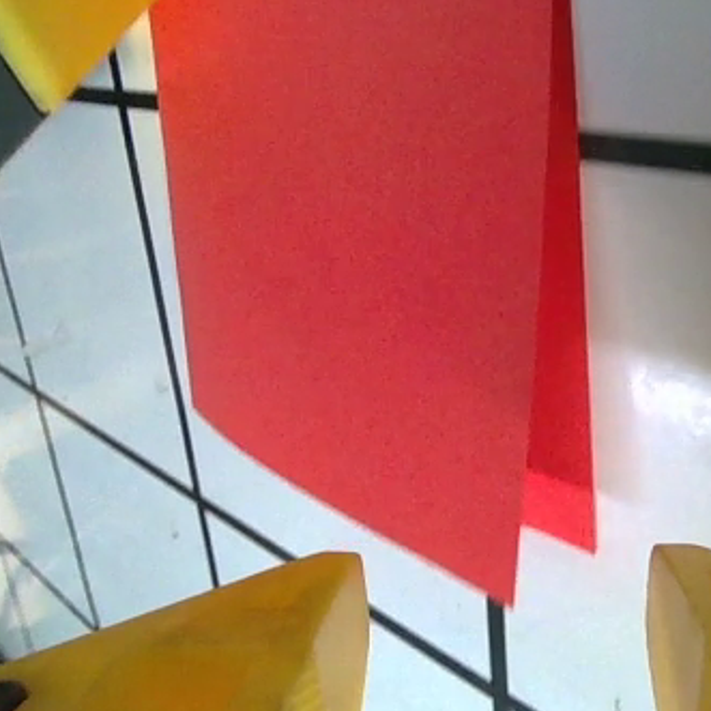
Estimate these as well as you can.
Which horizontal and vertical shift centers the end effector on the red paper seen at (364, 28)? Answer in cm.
left 2.0, then up 5.0
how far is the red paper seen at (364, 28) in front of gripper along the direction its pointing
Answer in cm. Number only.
5.8
